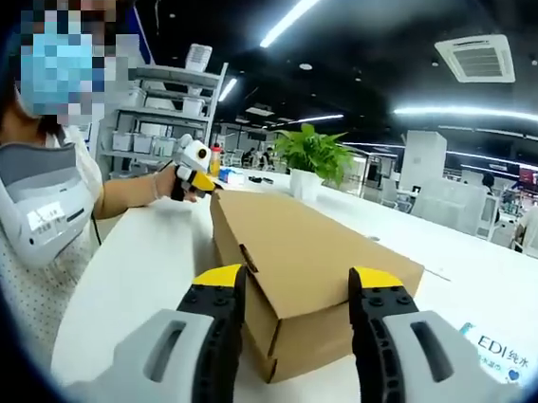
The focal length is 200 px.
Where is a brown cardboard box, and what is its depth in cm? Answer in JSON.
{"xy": [299, 255], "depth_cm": 15.6}
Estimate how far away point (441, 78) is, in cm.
213.9
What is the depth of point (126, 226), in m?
0.278
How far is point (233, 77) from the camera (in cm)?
404.5
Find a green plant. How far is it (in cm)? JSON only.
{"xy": [307, 151], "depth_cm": 83.5}
